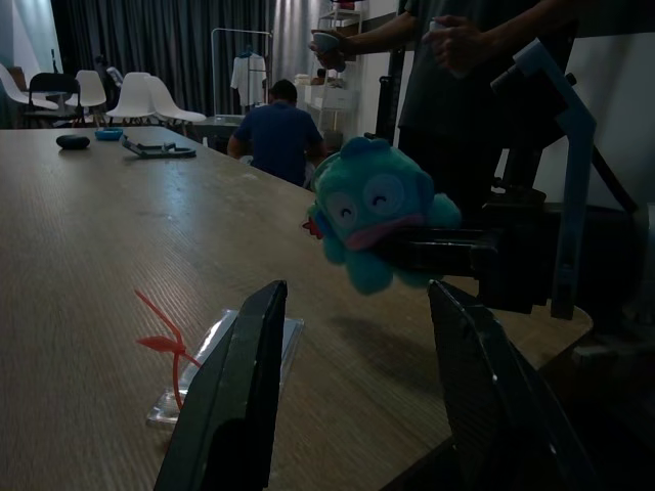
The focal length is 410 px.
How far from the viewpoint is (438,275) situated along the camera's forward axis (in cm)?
25.1

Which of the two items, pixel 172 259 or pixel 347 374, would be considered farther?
pixel 172 259

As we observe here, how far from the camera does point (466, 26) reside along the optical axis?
914 millimetres

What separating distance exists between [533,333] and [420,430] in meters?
0.14

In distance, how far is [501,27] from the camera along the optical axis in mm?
929

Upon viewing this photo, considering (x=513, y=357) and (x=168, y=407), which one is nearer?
(x=513, y=357)

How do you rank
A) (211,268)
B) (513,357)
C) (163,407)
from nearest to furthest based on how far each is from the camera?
(513,357) → (163,407) → (211,268)

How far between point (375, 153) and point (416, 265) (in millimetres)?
70

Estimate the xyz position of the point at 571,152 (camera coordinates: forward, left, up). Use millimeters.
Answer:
(180, -101, 35)

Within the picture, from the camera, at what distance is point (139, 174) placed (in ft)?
2.42

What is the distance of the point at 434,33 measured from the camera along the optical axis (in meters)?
0.91

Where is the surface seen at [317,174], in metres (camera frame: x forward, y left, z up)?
(0.279, 0.011, 0.041)

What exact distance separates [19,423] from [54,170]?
629 mm

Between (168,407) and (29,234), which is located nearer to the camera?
(168,407)

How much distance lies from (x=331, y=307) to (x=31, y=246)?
31.6cm

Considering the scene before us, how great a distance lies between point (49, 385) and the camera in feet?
0.79

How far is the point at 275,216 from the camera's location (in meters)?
0.58

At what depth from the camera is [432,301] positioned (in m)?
0.11

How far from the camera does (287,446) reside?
0.21m

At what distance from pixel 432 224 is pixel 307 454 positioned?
14.2 centimetres

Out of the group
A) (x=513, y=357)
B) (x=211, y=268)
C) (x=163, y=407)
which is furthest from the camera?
(x=211, y=268)

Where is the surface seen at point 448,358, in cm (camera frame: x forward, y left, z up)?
(9.4, -2.6, -2.8)

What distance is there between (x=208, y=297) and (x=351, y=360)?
0.469 feet
